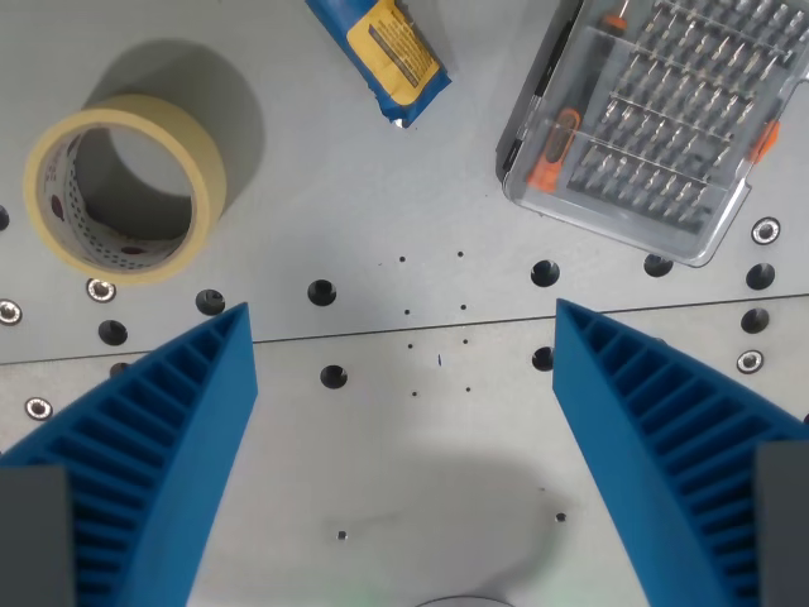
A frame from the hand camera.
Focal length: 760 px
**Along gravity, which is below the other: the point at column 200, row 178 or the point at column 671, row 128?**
point at column 671, row 128

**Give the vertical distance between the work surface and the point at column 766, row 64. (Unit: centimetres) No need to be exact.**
2

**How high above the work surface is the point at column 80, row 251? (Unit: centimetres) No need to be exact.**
4

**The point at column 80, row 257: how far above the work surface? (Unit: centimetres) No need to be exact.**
5

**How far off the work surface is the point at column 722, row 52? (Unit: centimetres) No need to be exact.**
2

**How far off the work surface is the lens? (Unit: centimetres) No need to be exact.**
44

